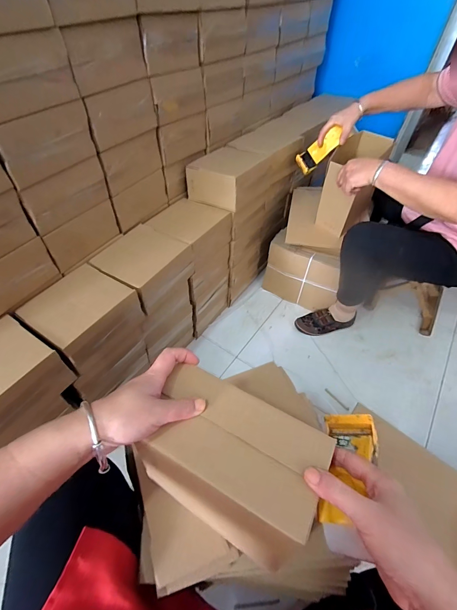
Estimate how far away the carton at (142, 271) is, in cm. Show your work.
Edges: (102, 250), (162, 302)
Real size ≈ 21.8 cm
Apparent size = √((162 - 102)² + (302 - 250)²) = 79 px
Focal length ≈ 300 px
Depth = focal length · real size / apparent size = 300 · 21.8 / 79 = 82.8 cm
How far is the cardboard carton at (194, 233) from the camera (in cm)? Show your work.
Edges: (147, 223), (231, 223)
Real size ≈ 26.0 cm
Apparent size = 231 - 147 = 84 px
Depth = focal length · real size / apparent size = 300 · 26.0 / 84 = 92.9 cm
